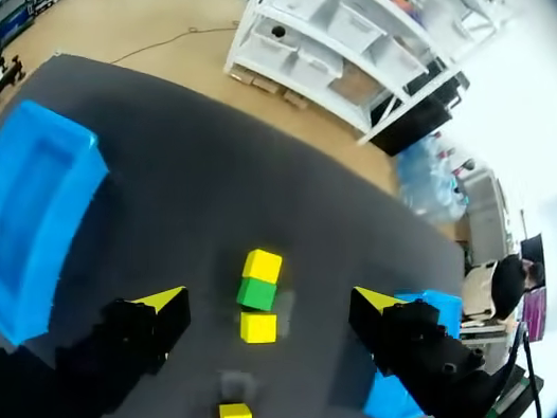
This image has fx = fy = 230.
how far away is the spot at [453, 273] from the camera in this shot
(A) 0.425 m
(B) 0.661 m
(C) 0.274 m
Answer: (A) 0.425 m
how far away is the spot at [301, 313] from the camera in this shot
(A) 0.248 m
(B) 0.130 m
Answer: (A) 0.248 m
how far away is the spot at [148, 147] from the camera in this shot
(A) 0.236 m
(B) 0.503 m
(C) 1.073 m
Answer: (A) 0.236 m
